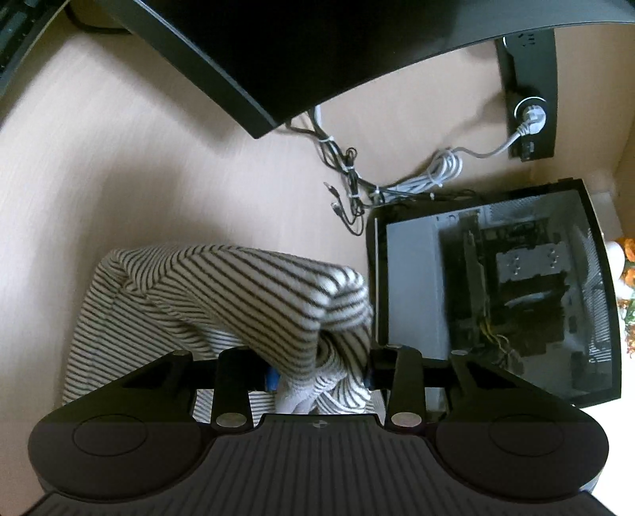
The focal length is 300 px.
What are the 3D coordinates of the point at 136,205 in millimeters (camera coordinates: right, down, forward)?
(-130, -40, 178)

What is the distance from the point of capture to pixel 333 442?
5.4cm

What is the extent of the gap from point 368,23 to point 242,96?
7.8 cm

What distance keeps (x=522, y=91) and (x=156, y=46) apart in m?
0.419

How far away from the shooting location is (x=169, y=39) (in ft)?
0.332

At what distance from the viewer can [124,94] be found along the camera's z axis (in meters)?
0.165

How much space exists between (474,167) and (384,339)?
1.118 ft

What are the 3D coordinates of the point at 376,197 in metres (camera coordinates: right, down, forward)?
(0.102, -0.117, 0.527)

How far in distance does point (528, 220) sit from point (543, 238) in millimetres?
39

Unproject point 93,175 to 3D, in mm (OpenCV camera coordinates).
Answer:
(-152, -57, 149)

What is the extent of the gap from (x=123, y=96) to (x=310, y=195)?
0.267 meters

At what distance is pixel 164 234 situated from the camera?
197mm

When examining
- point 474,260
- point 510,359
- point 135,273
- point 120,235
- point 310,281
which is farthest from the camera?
point 474,260

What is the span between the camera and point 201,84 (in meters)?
0.130

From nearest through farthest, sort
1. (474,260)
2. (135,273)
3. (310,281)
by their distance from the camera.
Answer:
(310,281) < (135,273) < (474,260)

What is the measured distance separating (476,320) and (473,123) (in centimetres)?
30.2

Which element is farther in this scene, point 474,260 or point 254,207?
point 474,260

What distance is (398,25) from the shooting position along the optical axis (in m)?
0.105

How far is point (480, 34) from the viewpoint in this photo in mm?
101

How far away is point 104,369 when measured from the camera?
0.137 meters

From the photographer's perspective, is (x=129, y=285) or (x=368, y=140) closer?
(x=129, y=285)

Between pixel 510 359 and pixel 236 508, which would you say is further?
pixel 510 359

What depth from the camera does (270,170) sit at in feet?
1.046
